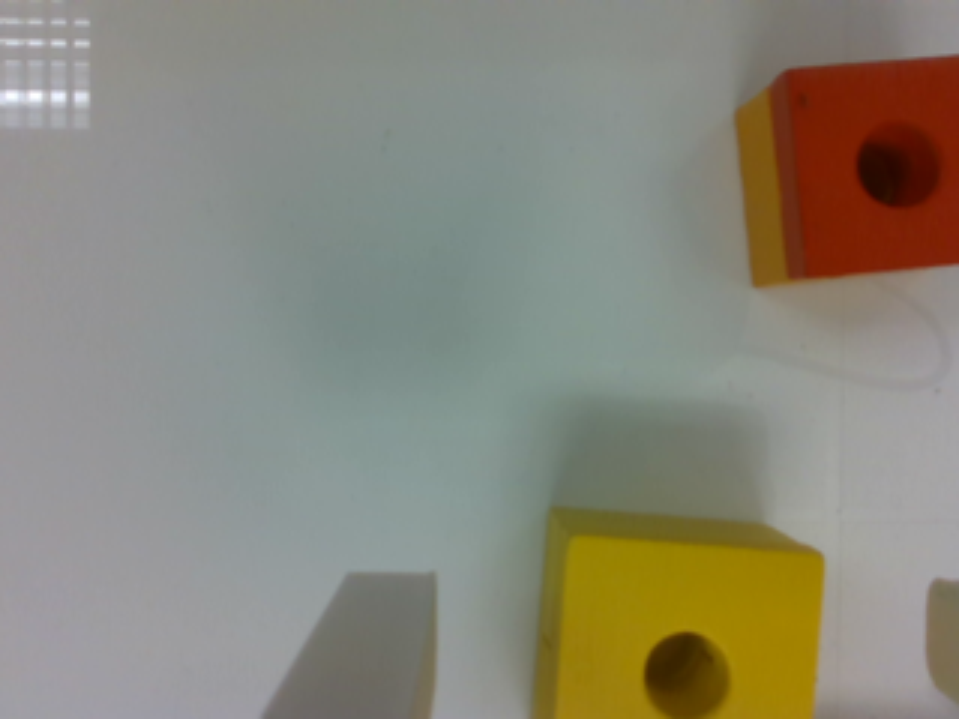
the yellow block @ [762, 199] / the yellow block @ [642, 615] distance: 3.5 inches
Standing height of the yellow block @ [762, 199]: 0.6 inches
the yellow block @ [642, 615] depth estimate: 6.9 inches
